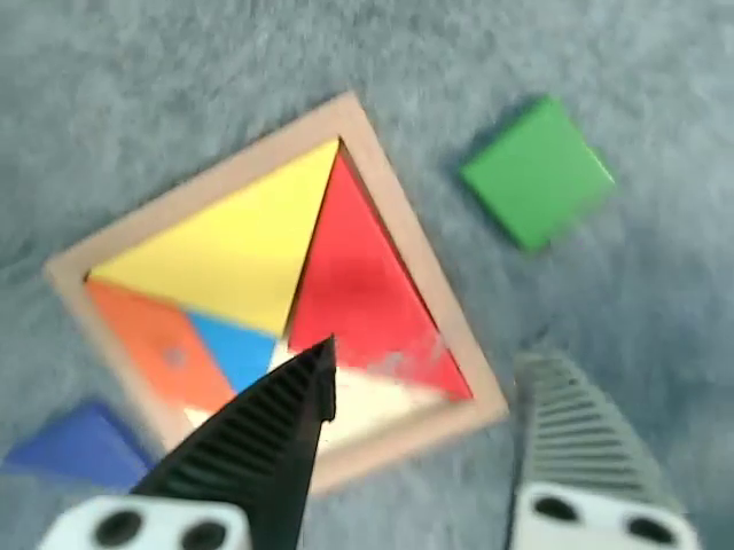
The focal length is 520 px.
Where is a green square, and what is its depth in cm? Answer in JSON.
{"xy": [537, 172], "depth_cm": 16.2}
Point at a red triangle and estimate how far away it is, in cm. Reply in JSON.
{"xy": [361, 287], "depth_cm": 17.5}
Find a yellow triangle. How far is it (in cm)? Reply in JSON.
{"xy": [235, 246], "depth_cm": 17.3}
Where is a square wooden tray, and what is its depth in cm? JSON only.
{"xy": [404, 235], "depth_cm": 17.1}
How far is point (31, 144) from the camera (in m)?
0.18
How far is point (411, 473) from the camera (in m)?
0.21
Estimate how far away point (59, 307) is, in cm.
19.4
